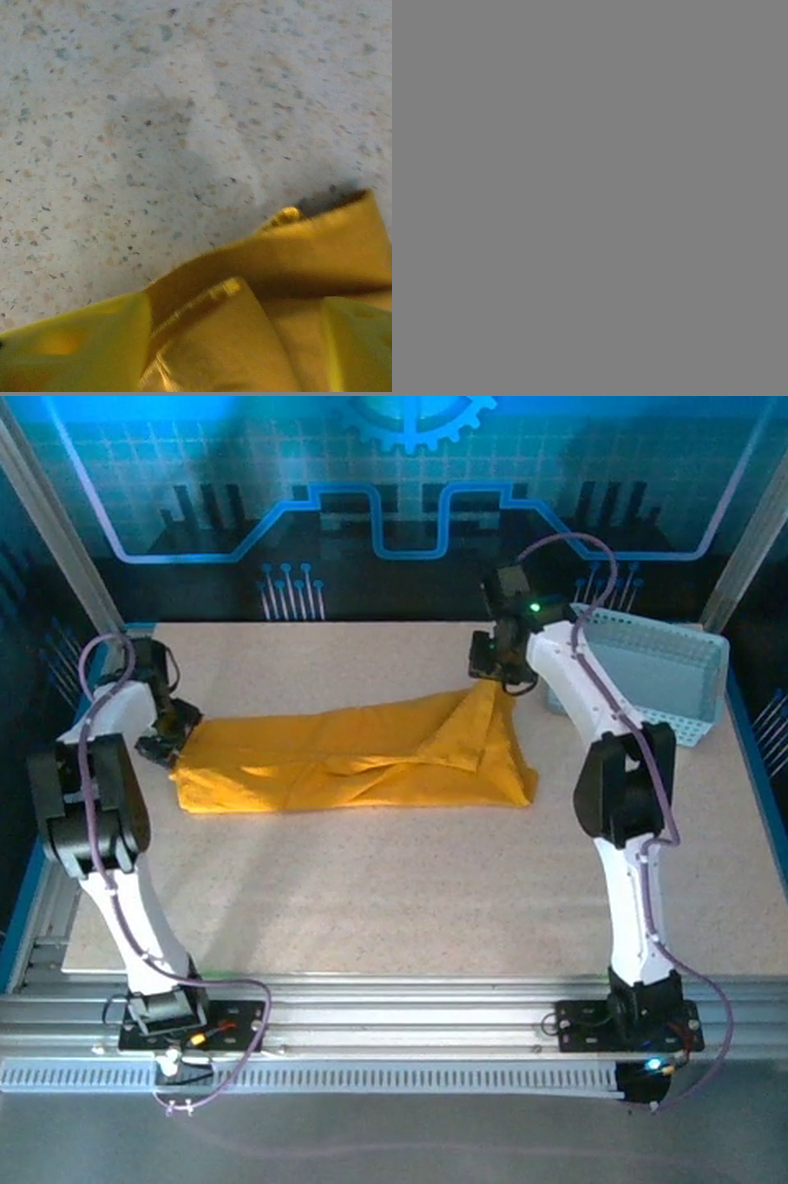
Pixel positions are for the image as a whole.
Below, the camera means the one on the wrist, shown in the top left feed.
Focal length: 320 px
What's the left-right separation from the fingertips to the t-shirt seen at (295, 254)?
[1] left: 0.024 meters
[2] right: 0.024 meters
[2] right: 0.024 meters
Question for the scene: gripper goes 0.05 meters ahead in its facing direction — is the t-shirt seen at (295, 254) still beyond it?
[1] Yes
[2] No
[2] No
